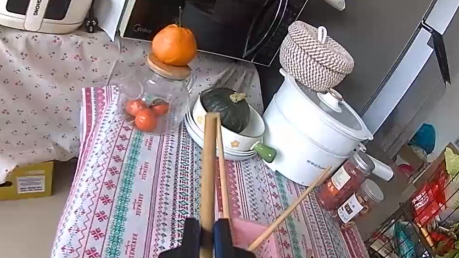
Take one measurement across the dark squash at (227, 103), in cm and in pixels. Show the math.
Physical size ≈ 9.9 cm
Opposite edges: (211, 88), (248, 123)
Apparent size = sqrt((248 - 211)^2 + (123 - 88)^2) = 51 px
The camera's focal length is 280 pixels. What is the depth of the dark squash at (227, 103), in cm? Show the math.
Depth = focal length * physical size / apparent size = 280 * 9.9 / 51 = 54.4 cm
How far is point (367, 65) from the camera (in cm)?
69.7
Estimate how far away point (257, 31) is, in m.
0.668
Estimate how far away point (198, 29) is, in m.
0.584
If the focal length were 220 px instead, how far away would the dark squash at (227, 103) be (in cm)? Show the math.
Depth = focal length * physical size / apparent size = 220 * 9.9 / 51 = 42.7 cm
